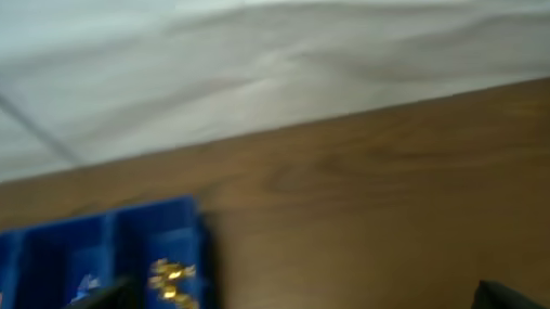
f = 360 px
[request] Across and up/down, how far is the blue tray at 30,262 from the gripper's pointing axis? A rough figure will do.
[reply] left 31 cm, down 20 cm
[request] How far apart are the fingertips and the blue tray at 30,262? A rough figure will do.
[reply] roughly 43 cm
